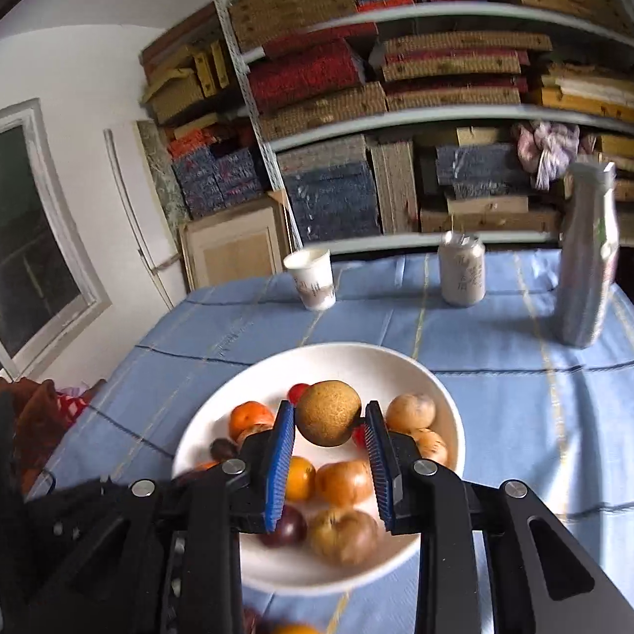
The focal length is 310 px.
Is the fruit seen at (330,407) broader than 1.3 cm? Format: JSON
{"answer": true}

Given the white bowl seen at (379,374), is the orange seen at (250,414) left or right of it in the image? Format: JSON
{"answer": "left"}

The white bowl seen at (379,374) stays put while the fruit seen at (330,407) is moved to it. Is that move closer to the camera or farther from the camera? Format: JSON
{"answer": "farther"}

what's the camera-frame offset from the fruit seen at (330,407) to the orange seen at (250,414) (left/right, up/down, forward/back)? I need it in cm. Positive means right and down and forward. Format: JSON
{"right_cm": -7, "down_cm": 4, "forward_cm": 14}

